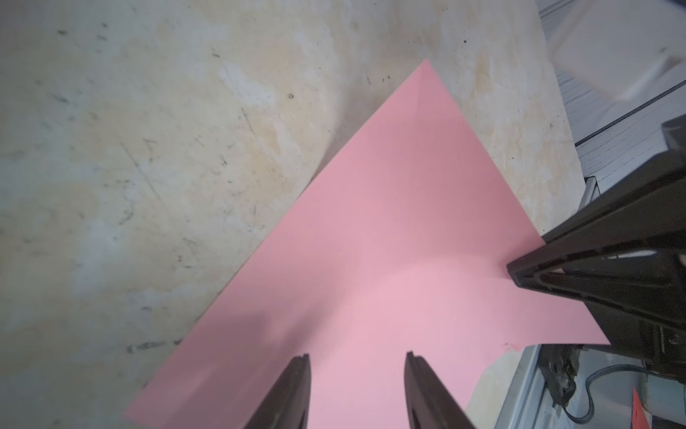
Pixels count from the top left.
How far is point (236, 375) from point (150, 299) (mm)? 44 mm
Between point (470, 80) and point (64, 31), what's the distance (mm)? 272 mm
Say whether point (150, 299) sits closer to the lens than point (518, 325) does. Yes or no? yes
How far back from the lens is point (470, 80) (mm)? 234 mm
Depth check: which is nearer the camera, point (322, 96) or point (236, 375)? point (236, 375)
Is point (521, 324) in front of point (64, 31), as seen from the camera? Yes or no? no
